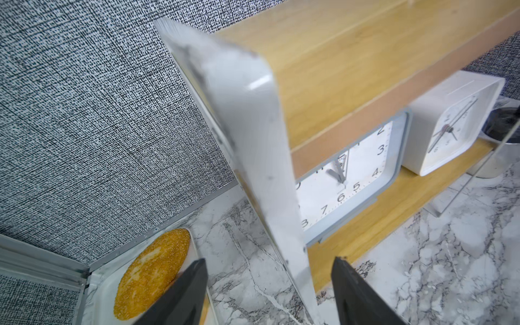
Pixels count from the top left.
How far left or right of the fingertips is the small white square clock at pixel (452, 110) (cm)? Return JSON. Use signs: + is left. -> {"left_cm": -17.4}
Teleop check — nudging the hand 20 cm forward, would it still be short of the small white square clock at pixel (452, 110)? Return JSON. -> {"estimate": false}
